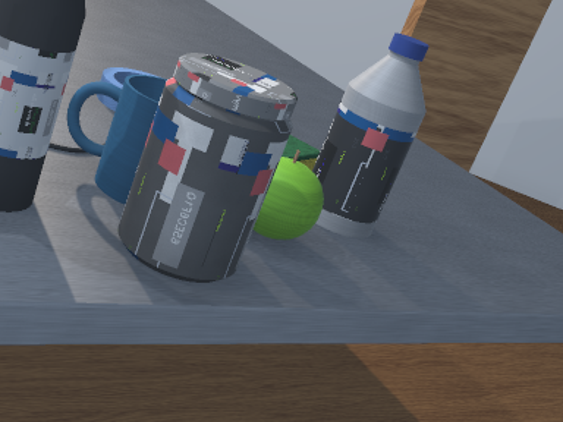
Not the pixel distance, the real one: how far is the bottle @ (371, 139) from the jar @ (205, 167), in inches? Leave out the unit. 9.0
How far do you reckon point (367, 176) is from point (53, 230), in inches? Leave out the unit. 11.2
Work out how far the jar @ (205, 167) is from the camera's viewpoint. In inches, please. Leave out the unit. 21.2
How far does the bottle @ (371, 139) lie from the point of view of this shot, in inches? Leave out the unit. 28.8
